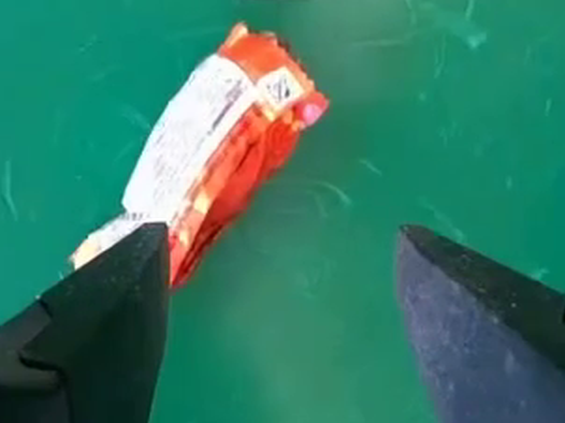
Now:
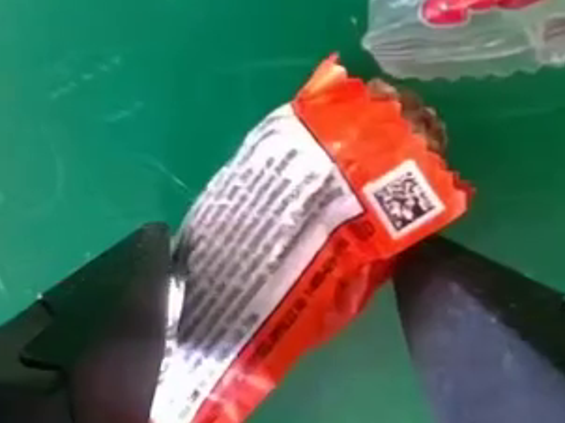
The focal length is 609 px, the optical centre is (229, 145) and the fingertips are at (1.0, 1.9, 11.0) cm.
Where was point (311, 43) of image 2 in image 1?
[212, 18]
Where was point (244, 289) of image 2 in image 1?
[189, 152]
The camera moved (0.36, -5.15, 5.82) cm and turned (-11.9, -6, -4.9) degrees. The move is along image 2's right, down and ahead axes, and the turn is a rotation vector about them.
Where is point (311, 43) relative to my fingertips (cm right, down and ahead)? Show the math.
Match in image 1: (212, 18)
Lens distortion: small
Without the rotation = (212, 18) rotated by (11.9, 6, 4.9) degrees = (294, -121)
Disparity in y = -121 - 43 = -164 px
Pixels from centre = -121 - 145 = -266 px
Depth = (focal length * move down - pixels from centre * move ahead) / disparity = (609 * (-5.15) - (-266) * 5.82) / (-164) = (-3136.35 - (-1548.12)) / (-164) = -1588.23 / (-164) = 9.7 cm
Right of the camera = (x - centre x) * depth / focal length = (311 - 229) * 9.7 / 609 = 1.3 cm
Down from the camera = (y - centre y) * depth / focal length = (43 - 145) * 9.7 / 609 = -1.6 cm
From the fingertips = (right, down, depth) - fingertips = (1.3, -1.6, 9.7) - (1.0, 1.9, 11.0) = (0.3, -3.5, -1.3) cm
Between the fingers? no
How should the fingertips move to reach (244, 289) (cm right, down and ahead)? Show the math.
Match in image 1: (189, 152)
Lens distortion: small
Without the rotation = (189, 152) rotated by (11.9, 6, 4.9) degrees = (258, 23)
Disparity in y = 23 - 289 = -266 px
Pixels from centre = 23 - 145 = -122 px
Depth = (focal length * move down - pixels from centre * move ahead) / disparity = (609 * (-5.15) - (-122) * 5.82) / (-266) = (-3136.35 - (-710.04)) / (-266) = -2426.31 / (-266) = 9.1 cm
Right of the camera = (x - centre x) * depth / focal length = (244 - 229) * 9.1 / 609 = 0.2 cm
Down from the camera = (y - centre y) * depth / focal length = (289 - 145) * 9.1 / 609 = 2.2 cm
From the fingertips = (right, down, depth) - fingertips = (0.2, 2.2, 9.1) - (1.0, 1.9, 11.0) = (-0.8, 0.3, -1.9) cm
Between the fingers? yes
